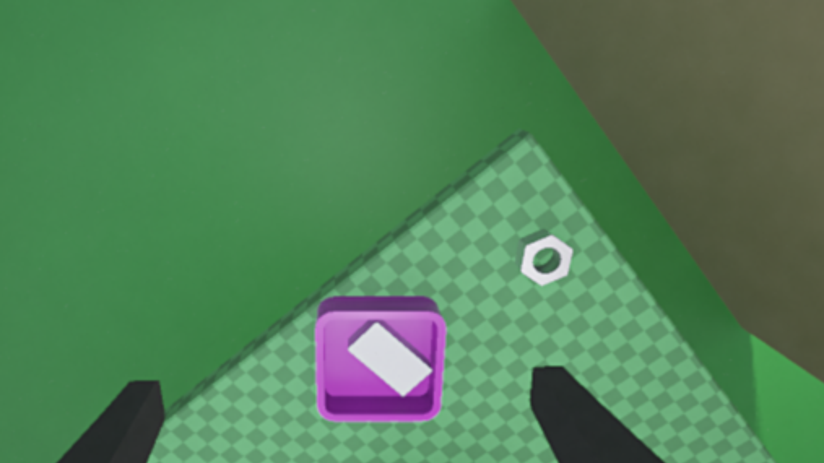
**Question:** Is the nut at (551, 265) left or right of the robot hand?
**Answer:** Right

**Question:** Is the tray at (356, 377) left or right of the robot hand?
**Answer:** Right

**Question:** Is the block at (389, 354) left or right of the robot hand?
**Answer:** Right

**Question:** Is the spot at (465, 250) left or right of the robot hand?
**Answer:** Right

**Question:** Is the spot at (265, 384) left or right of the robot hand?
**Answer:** Left

